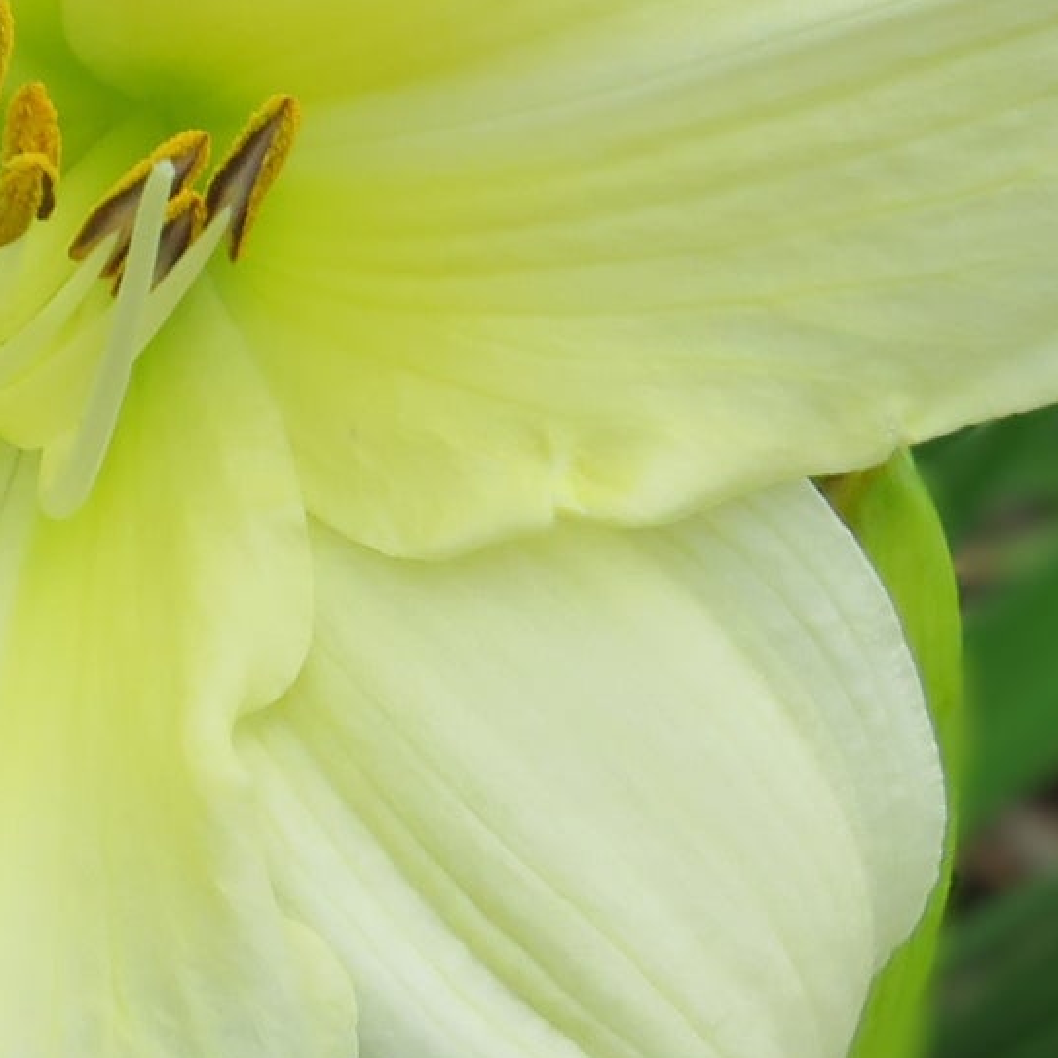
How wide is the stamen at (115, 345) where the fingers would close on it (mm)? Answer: 2
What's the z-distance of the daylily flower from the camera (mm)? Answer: 230
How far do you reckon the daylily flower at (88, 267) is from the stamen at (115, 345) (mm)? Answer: 5
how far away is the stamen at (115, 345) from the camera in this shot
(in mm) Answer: 227
